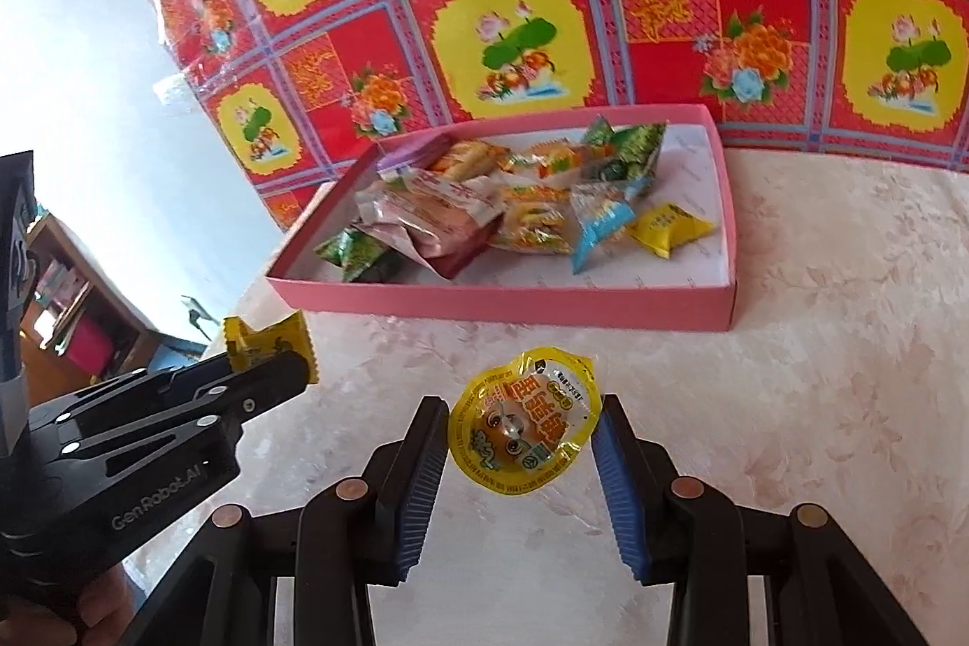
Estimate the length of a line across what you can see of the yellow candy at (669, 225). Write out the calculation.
True size ≈ 2.3 cm
Opposite edges: (658, 207), (681, 245)
Apparent size = √((681 − 658)² + (245 − 207)²) = 44 px
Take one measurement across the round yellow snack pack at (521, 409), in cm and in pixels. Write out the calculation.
True size ≈ 3.5 cm
Opposite edges: (500, 366), (555, 476)
Apparent size = √((555 − 500)² + (476 − 366)²) = 123 px
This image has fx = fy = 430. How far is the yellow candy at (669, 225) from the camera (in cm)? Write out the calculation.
Depth = focal length × true size / apparent size = 430 × 2.3 / 44 = 22.5 cm
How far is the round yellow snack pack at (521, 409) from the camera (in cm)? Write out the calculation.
Depth = focal length × true size / apparent size = 430 × 3.5 / 123 = 12.2 cm
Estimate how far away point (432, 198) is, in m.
0.234
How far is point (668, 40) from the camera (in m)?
0.237
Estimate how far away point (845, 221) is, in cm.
20.4
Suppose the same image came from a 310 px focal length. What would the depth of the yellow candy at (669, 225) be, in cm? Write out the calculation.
Depth = focal length × true size / apparent size = 310 × 2.3 / 44 = 16.2 cm
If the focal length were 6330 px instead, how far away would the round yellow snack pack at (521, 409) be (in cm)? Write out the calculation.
Depth = focal length × true size / apparent size = 6330 × 3.5 / 123 = 180.1 cm
